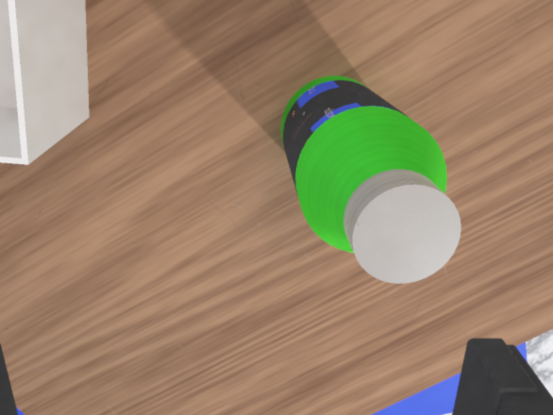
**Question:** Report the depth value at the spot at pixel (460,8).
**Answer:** around 0.237 meters

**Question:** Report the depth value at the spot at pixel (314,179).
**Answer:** around 0.164 meters

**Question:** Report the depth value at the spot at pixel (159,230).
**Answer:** around 0.270 meters

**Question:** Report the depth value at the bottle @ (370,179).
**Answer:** around 0.144 meters

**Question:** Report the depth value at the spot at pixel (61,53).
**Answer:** around 0.200 meters

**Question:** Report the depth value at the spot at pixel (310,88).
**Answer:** around 0.233 meters

